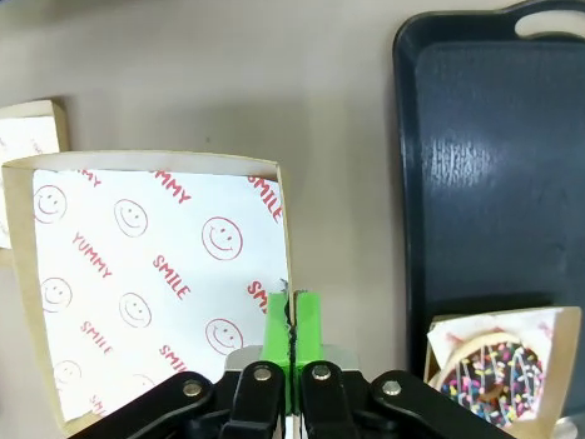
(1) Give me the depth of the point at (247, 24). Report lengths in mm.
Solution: About 332 mm from the camera.
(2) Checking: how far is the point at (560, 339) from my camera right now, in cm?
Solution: The camera is 32.6 cm from the point at (560, 339).
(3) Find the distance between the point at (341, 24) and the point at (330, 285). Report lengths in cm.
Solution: Somewhere around 20.9 cm.
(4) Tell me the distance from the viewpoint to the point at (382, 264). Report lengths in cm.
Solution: Approximately 36.2 cm.
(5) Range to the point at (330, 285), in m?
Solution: Around 0.371 m.
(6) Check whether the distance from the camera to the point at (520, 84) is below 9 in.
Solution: No.
